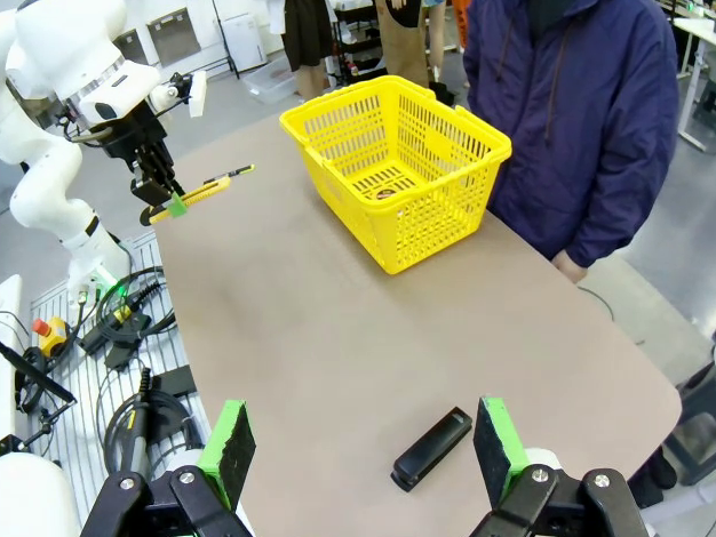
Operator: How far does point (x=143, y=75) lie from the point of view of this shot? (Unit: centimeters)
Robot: Around 35.5cm.
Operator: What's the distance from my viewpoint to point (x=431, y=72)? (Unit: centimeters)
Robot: Around 264.3cm.
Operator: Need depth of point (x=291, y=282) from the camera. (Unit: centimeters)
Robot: Around 70.7cm.
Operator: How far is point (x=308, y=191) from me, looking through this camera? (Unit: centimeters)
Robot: Around 86.7cm.
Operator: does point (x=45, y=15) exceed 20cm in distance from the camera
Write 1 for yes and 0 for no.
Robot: 1
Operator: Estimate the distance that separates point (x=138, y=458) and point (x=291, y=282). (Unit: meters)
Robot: Around 0.431m.
